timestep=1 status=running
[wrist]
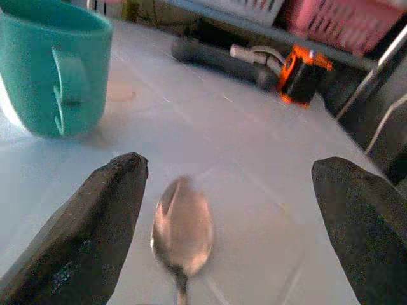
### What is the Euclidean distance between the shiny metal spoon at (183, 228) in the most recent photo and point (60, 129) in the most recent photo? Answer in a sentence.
It's about 113 mm.

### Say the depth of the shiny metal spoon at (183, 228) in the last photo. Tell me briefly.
Estimated at 169 mm.

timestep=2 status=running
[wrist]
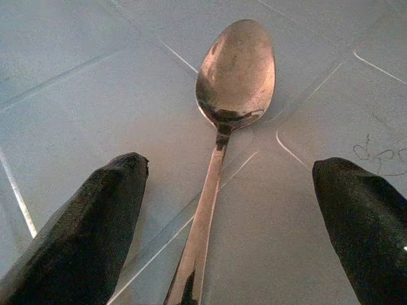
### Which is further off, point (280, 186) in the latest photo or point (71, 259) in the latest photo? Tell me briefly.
Probably point (280, 186) in the latest photo.

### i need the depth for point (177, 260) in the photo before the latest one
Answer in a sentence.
The camera is 160 mm from point (177, 260) in the photo before the latest one.

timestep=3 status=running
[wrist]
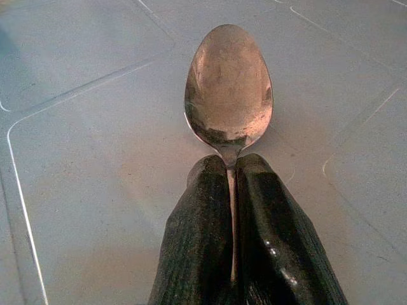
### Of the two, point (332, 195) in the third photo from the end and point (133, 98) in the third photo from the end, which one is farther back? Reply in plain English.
Point (133, 98) in the third photo from the end, I'd say.

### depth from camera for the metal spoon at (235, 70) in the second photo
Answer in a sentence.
It's about 115 mm away.

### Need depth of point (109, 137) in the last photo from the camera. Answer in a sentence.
It's about 120 mm away.

